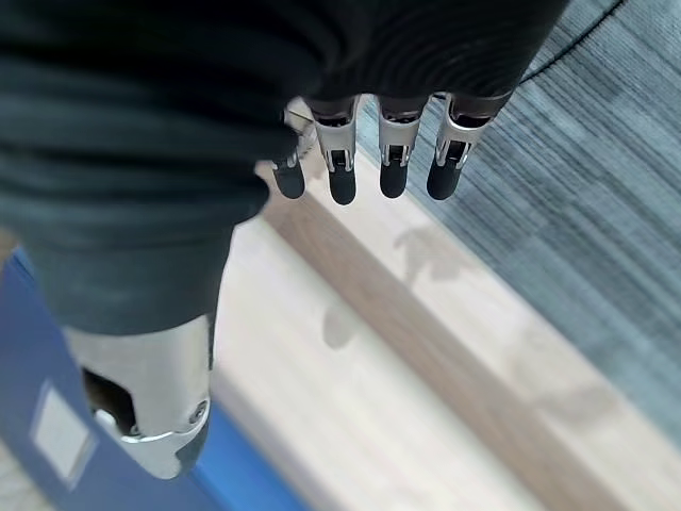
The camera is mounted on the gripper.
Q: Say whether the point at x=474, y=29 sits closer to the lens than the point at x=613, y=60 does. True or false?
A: true
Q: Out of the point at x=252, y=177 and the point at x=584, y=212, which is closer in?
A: the point at x=252, y=177
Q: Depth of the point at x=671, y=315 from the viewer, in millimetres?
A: 509 mm
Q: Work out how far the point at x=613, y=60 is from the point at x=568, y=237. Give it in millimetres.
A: 253 mm
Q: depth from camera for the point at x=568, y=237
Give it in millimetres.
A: 541 mm
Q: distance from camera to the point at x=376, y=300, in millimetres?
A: 625 mm
